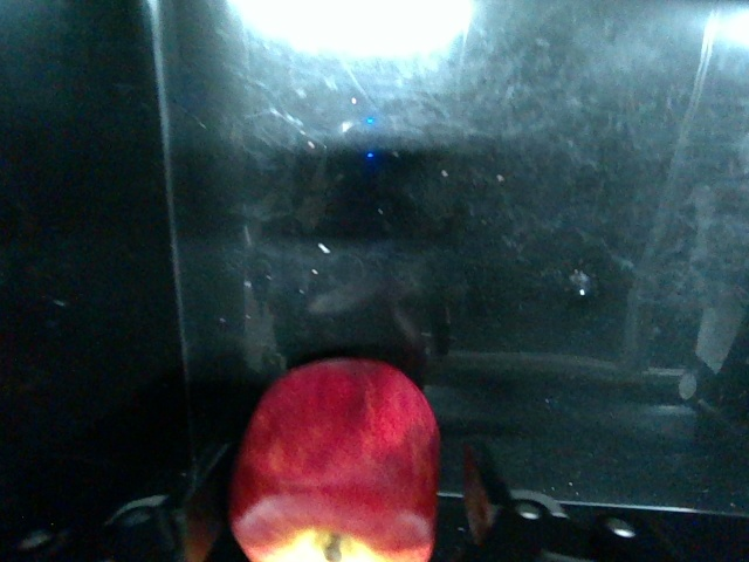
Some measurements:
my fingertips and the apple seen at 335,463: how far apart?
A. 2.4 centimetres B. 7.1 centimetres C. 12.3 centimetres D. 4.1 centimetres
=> D
